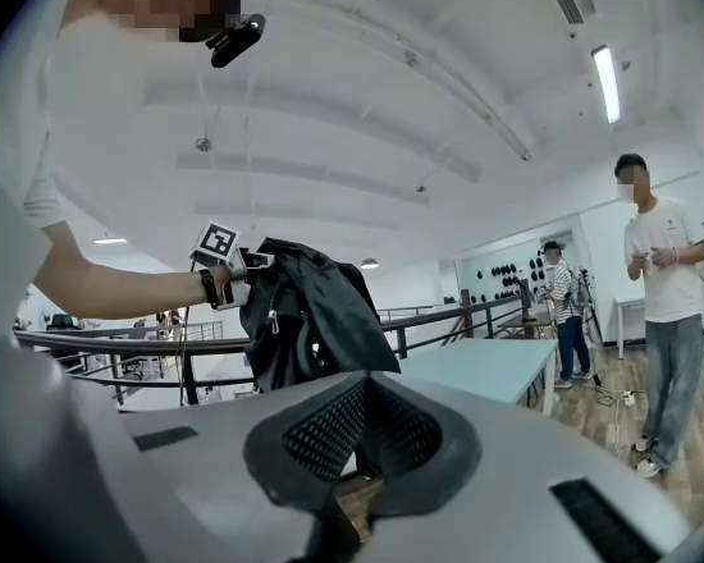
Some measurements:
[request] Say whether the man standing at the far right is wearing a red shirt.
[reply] No, his shirt is white.
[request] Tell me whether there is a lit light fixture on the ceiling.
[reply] Yes, a long light is lit on the ceiling at the upper right.
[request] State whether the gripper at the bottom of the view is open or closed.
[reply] It looks partly open.
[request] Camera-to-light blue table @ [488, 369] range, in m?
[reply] 0.81 metres.
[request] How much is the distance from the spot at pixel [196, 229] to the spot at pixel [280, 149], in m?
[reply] 3.43 metres.
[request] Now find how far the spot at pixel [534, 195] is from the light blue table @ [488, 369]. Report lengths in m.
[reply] 3.68 metres.
